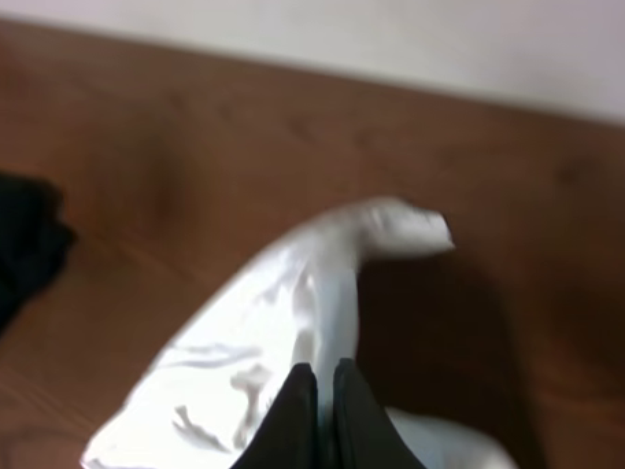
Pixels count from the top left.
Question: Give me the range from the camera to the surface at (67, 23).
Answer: 78.0 cm

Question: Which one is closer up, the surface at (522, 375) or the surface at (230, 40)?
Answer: the surface at (522, 375)

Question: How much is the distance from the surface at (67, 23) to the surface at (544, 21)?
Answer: 76.1 cm

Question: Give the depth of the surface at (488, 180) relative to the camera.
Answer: 50.6 cm

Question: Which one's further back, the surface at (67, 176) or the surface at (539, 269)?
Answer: the surface at (67, 176)

